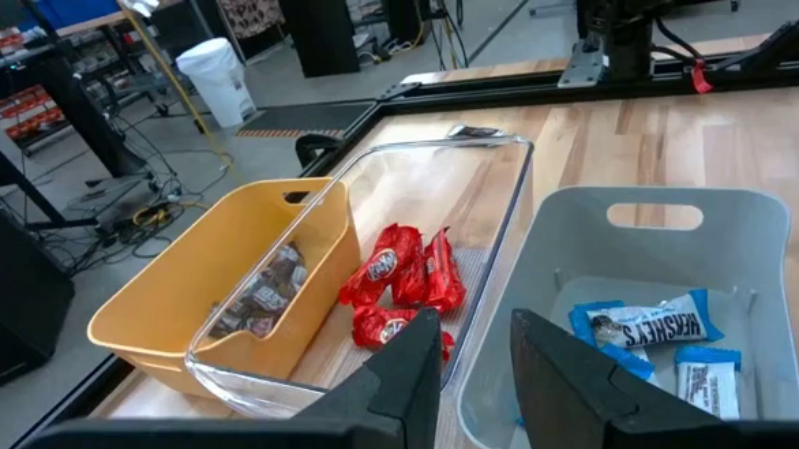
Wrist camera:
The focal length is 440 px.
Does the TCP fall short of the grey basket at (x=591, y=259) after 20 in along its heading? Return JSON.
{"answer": false}

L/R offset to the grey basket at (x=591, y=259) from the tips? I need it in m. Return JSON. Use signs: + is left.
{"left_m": -0.104}

